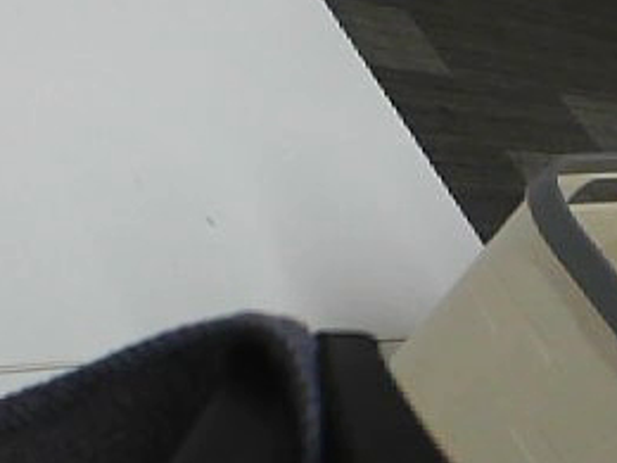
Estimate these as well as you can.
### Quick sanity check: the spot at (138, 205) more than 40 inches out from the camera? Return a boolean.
false

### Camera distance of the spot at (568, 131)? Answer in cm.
About 296 centimetres from the camera.

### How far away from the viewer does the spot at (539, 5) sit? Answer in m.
It's 3.47 metres away.

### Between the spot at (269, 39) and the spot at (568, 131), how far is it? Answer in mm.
The distance is about 2138 millimetres.

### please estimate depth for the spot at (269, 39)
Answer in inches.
Approximately 37 inches.

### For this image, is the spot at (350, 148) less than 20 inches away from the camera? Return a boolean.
false

